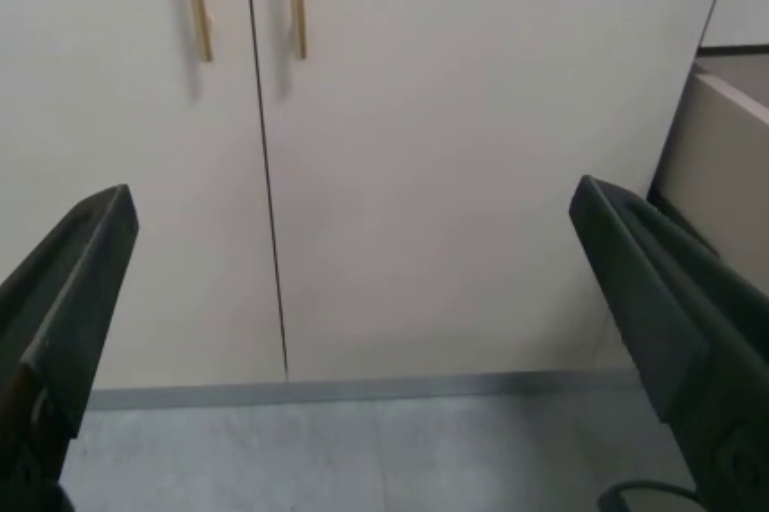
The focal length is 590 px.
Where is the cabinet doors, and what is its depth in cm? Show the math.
Position in the image: (460, 112)
Edge pixels: (267, 137), (663, 137)
Apparent span = 663 − 267 = 396 px
Actual span ≈ 35.1 cm
Depth = focal length × actual span / apparent span = 590 × 35.1 / 396 = 52.3 cm
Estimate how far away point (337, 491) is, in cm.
68.8
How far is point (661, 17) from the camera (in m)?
0.460
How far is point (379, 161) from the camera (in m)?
0.526
